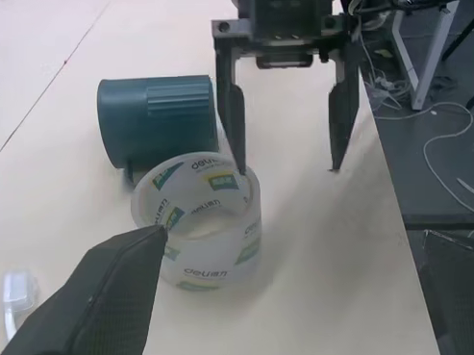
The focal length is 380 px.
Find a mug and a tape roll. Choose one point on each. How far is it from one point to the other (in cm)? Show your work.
Mug: pixel (156, 114), depth ≈ 30.2 cm
Tape roll: pixel (201, 221), depth ≈ 28.8 cm
Gap in the image plane ≈ 9.4 cm
Depth gap = 30.2 - 28.8 = 1.4 cm
Straight-line distance = √(gap in the image plane² + depth gap²) = √(9.4² + 1.4²) = 9.5 cm
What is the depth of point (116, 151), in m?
0.312
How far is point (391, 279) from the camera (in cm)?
28.4
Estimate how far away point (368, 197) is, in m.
0.333
